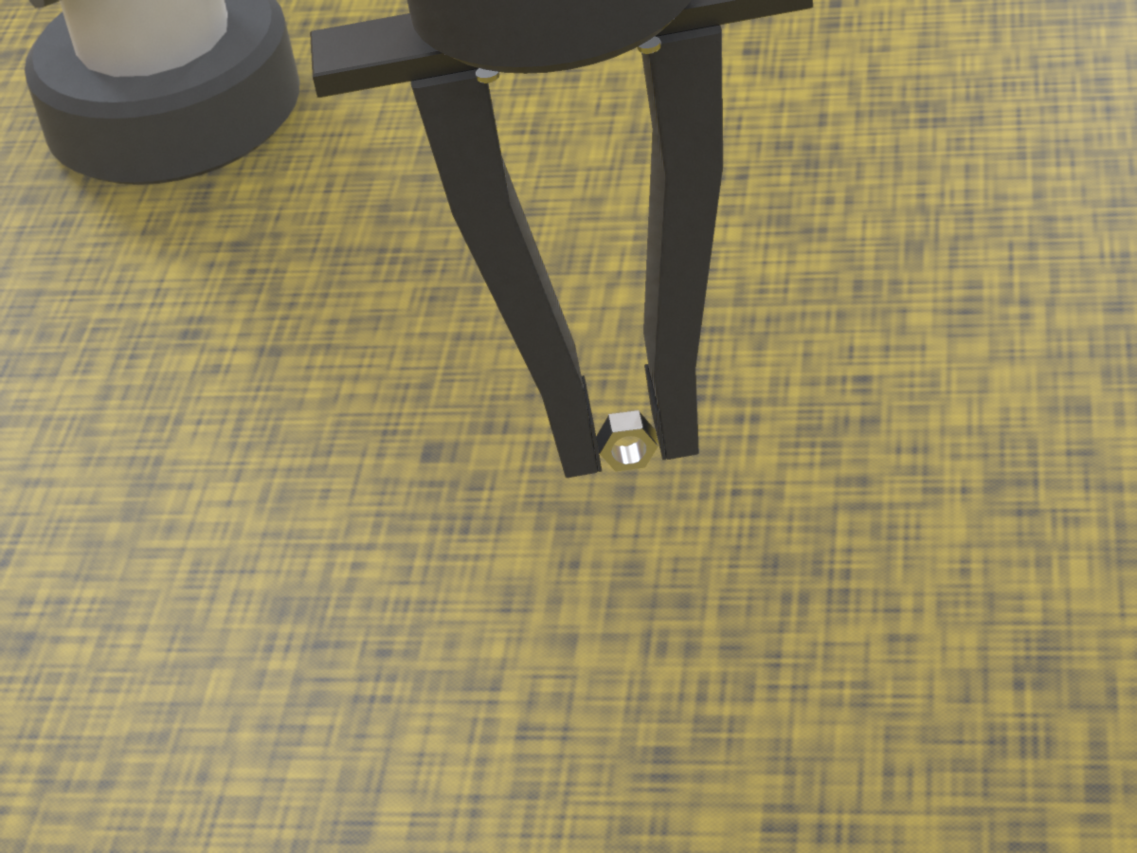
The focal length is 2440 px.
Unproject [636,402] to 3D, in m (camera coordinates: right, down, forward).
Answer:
(0.021, -0.007, 0.739)

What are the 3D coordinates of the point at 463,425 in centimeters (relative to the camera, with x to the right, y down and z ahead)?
(-3.2, 0.0, 74.1)

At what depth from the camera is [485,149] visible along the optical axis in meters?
0.528

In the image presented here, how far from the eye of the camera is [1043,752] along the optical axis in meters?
0.615

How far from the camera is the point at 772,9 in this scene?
1.697 ft

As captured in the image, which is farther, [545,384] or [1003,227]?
[1003,227]

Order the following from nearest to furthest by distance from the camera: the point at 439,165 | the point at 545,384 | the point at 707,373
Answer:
the point at 439,165
the point at 545,384
the point at 707,373

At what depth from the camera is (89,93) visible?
2.782ft

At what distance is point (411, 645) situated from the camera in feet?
2.208

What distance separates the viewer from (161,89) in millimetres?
844

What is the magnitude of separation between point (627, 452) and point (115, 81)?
1.086ft

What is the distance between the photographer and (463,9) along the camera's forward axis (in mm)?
493

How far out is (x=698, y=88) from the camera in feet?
1.720

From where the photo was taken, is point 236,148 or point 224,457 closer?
point 224,457

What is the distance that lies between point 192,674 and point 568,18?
0.261 meters

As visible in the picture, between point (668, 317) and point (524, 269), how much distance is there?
0.037 metres

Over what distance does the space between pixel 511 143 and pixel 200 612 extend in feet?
0.774
